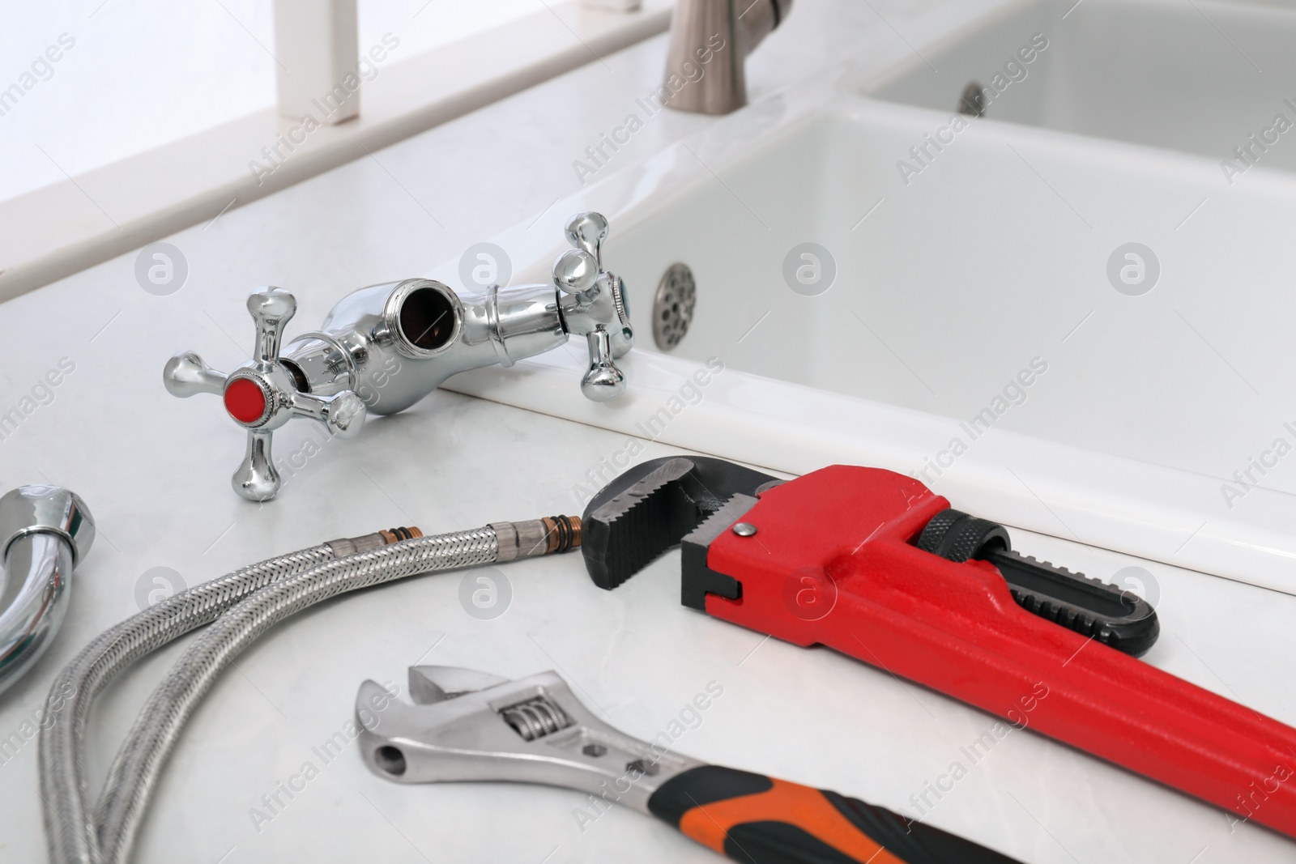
Any idea how wide the cross-shaped faucet handle @ (263, 394) is?
1. 131 millimetres 2. 194 millimetres 3. 88 millimetres 4. 60 millimetres
4
Estimate how far the pipe wrench jaw @ (831, 522) lies from the adjustable wrench jaw @ (505, 736) in the physical scene.
1. 233 millimetres 2. 116 millimetres
2
What gripper opening do I need for the pipe wrench jaw @ (831, 522)?
1. 50 millimetres 2. 109 millimetres
1
Longest visible extent of the adjustable wrench jaw @ (505, 736)?
1. 196 millimetres 2. 41 millimetres 3. 18 millimetres 4. 89 millimetres
4
Quick check: how far is the sink drain strainer @ (673, 306) from the cross-shaped faucet handle @ (263, 394)?
1. 288 millimetres 2. 518 millimetres
1
